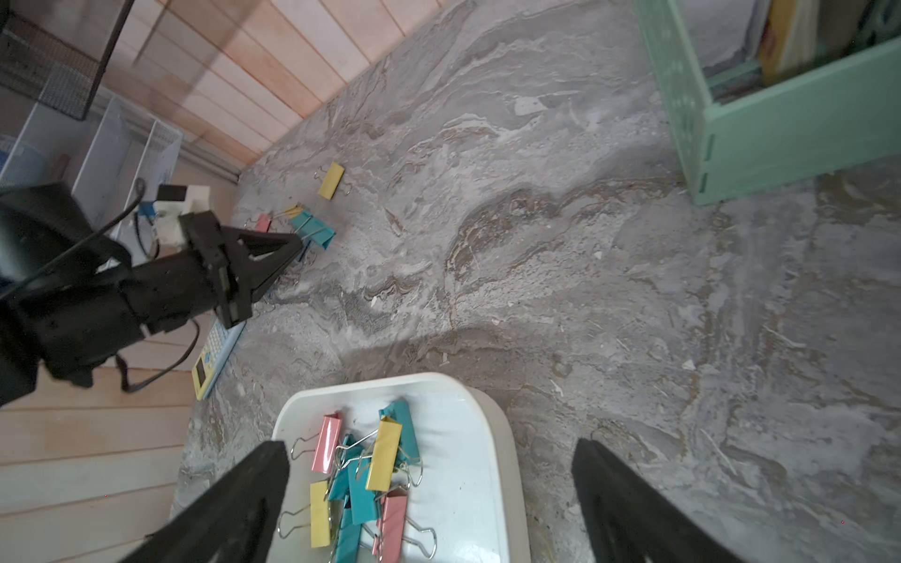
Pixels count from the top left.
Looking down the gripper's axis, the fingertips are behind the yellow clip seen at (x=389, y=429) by 13.0 cm.
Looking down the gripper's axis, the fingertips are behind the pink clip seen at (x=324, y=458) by 15.0 cm.
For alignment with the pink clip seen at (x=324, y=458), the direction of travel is left.
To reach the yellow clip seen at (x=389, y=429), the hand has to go left.
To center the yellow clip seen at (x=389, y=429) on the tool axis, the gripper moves 4.0 cm to the left and 14.8 cm down.
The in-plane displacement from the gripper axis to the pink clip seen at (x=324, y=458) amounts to 11.4 cm to the left and 21.4 cm down.
